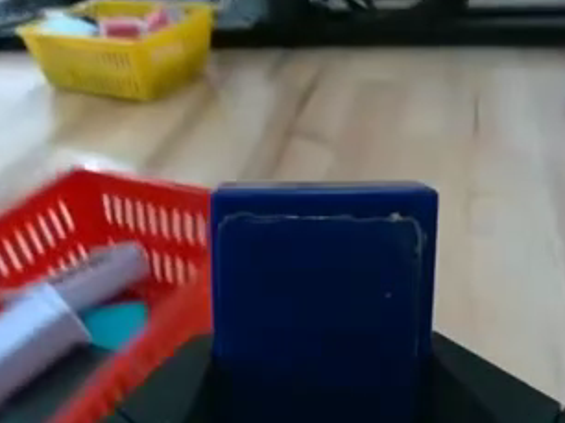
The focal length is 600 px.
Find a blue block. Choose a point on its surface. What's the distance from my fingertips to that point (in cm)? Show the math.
Where the fingertips would meet: pixel (323, 355), depth ≈ 11.0 cm
Blue block: pixel (322, 246), depth ≈ 8.8 cm
Ahead = object depth - fingertip depth = 8.8 - 11.0 = -2.2 cm
Right of the fingertips ≈ -0.2 cm
Down from the fingertips ≈ -2.0 cm
Straight-line distance = sqrt(ahead^2 + right^2 + down^2) = sqrt((-2.2)^2 + (-0.2)^2 + (-2.0)^2) = 3.0 cm
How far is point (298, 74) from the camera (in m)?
0.543
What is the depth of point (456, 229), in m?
0.325
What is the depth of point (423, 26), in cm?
55.5
